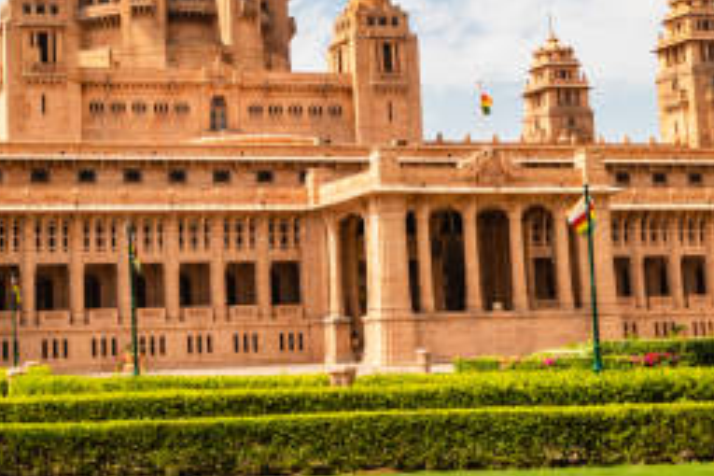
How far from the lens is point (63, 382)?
27228 millimetres

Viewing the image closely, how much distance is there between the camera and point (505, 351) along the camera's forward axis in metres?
56.3

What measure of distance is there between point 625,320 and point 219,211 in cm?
2004

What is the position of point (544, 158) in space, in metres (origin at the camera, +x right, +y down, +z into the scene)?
(10.26, -4.49, 75.50)

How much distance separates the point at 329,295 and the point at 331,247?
2202mm

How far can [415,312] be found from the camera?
57.3 meters

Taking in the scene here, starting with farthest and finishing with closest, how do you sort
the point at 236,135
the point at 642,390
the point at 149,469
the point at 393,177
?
the point at 236,135
the point at 393,177
the point at 642,390
the point at 149,469

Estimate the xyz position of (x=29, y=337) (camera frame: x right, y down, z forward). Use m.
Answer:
(-14.18, 4.38, 56.48)

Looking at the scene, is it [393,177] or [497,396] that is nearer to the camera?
[497,396]

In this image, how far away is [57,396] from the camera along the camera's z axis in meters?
23.2

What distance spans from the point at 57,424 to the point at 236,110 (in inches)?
2292

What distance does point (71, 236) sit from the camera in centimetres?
5833

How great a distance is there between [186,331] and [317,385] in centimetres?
3414

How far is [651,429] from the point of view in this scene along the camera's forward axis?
2285cm

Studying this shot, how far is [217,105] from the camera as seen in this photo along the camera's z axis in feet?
258

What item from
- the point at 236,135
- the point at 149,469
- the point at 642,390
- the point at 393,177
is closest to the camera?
the point at 149,469

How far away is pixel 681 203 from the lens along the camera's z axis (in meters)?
68.7

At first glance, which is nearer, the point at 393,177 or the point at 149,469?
the point at 149,469

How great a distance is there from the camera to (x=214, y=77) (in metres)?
77.8

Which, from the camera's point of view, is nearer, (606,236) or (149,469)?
(149,469)

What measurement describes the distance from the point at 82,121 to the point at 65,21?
6109 mm

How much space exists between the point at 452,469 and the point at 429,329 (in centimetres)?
3287

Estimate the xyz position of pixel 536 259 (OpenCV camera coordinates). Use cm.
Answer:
(835, 93, 6485)
